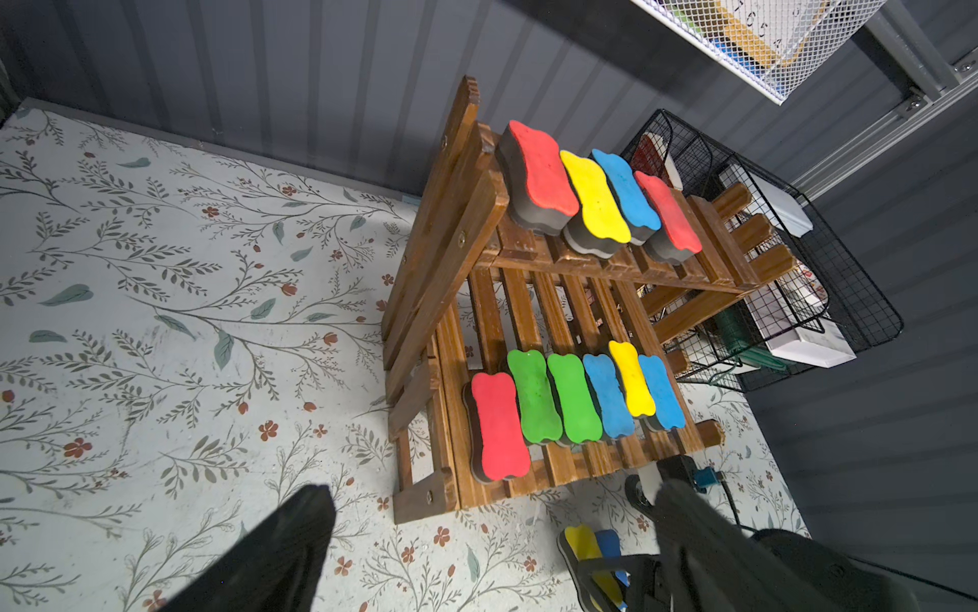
Question: For the blue eraser at (643, 220), what's the left/right correction for the gripper (inches)? Tell me briefly.
Answer: Roughly 4.0 inches to the right for the blue eraser at (643, 220).

Question: I need to point straight at the top red eraser at (657, 189). How much left/right, how much up/down (inches)? Tell me briefly.
Answer: It needs 4.9 inches to the right and 1.8 inches up.

Question: Sideways, where's the bottom red eraser at (500, 453) compared to the fingertips (inches)? Tell me briefly.
Answer: 0.3 inches to the right or so.

